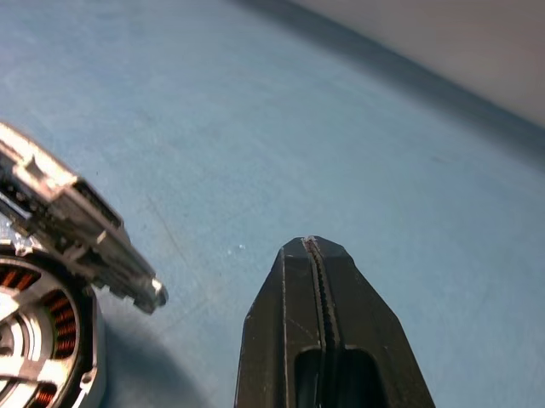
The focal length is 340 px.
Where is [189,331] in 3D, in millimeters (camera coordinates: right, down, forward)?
(-39, 63, 168)

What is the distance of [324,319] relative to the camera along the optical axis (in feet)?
0.22

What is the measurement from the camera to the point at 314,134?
30.8 cm

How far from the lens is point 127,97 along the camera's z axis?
29.5cm

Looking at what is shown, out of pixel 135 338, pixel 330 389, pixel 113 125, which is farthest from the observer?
pixel 113 125

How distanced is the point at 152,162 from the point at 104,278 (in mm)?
136

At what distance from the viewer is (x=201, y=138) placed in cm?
27.4

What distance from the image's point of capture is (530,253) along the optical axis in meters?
0.26

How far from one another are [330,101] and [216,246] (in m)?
0.23

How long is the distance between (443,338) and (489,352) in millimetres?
28

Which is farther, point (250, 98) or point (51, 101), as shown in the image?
point (250, 98)

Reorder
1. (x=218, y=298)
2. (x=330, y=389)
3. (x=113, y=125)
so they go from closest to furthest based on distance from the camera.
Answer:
(x=330, y=389)
(x=218, y=298)
(x=113, y=125)

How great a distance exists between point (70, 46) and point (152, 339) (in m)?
0.33

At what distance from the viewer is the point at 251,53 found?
0.40 metres

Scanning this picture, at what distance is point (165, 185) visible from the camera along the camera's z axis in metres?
0.23

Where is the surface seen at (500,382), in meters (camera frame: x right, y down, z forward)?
(0.127, 0.096, 0.181)

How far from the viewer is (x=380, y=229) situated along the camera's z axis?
9.54 inches

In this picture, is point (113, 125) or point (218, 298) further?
point (113, 125)

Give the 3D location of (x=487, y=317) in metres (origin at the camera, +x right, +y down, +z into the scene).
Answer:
(0.138, 0.070, 0.208)

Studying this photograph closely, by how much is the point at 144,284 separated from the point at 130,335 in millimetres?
58

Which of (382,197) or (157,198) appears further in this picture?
(382,197)

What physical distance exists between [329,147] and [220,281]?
0.17 meters

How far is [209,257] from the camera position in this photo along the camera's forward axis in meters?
0.20
